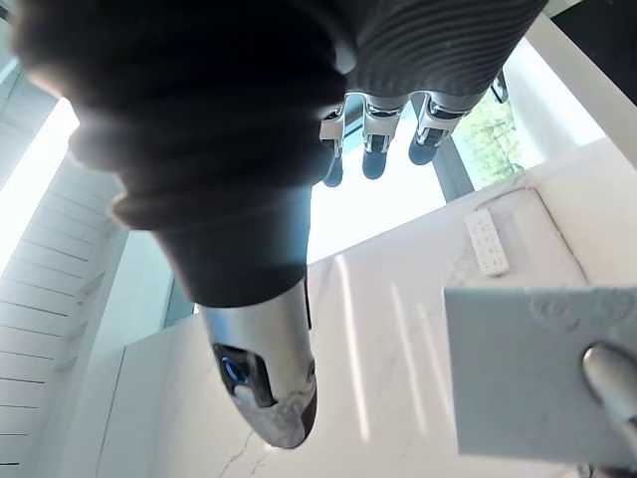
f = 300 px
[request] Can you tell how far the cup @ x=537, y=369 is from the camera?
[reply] 13.9 cm
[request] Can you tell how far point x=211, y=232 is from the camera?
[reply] 5.2 cm
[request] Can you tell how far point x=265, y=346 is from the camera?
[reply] 6.1 cm
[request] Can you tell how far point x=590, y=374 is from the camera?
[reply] 12.9 cm
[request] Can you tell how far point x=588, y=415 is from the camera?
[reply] 12.8 cm
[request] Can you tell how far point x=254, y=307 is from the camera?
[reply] 5.8 cm
